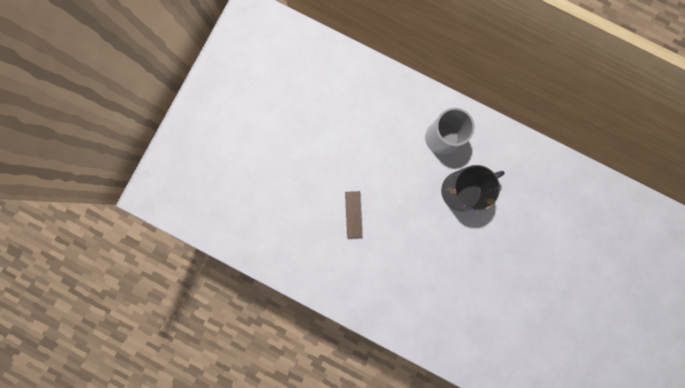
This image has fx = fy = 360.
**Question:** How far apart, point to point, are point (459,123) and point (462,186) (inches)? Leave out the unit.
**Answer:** 5

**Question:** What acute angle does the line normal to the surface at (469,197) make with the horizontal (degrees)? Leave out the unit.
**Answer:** 90

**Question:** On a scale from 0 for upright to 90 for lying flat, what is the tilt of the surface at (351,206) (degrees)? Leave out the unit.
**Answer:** 90

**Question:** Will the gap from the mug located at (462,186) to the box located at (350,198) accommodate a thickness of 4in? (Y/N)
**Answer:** Y

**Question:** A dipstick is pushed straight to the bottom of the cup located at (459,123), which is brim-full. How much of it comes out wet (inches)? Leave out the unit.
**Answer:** 4

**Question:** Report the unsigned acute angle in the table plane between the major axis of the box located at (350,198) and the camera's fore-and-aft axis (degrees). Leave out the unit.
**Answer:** 1

